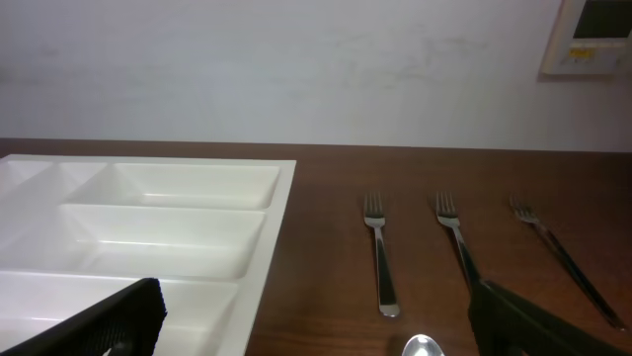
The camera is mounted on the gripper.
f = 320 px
Facing the same way as the lens, would the glossy slim-handled fork at column 444, row 206 be off to your right or left?
Right.
With a depth crop keeping only points closer than some threshold, which of the glossy slim-handled fork at column 444, row 206 or the shiny fork handle at column 389, row 308 could be kept while the other is removed?
The shiny fork handle.
Should an alarm that triggers when the glossy slim-handled fork at column 444, row 206 is right of the gripper in the camera view stay silent?
No.
If the camera may only move in a straight line, which of the glossy slim-handled fork at column 444, row 206 or the shiny fork handle at column 389, row 308 is the shorter trip to bump?
The shiny fork handle.
